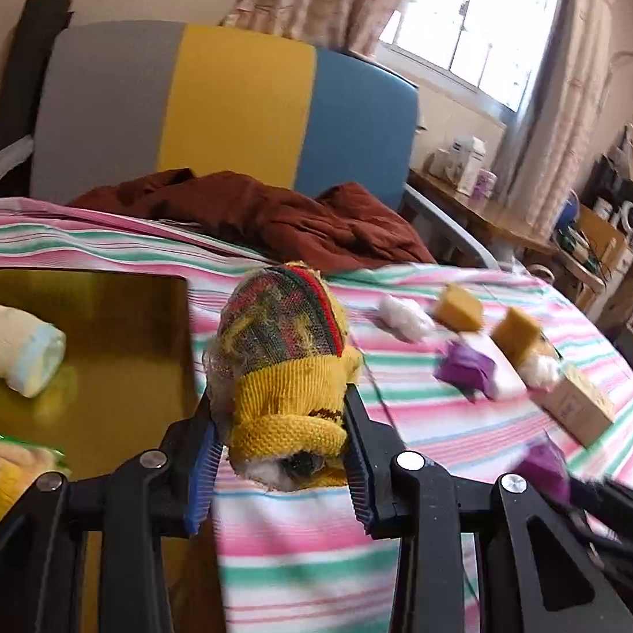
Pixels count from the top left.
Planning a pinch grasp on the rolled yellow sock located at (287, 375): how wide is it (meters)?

approx. 0.041 meters

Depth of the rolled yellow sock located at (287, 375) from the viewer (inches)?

approx. 3.5 inches

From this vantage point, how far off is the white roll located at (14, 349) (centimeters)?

approx. 18.7 centimeters

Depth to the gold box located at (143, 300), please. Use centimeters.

approx. 26.7 centimeters

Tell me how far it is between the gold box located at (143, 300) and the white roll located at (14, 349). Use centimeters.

approx. 11.1 centimeters

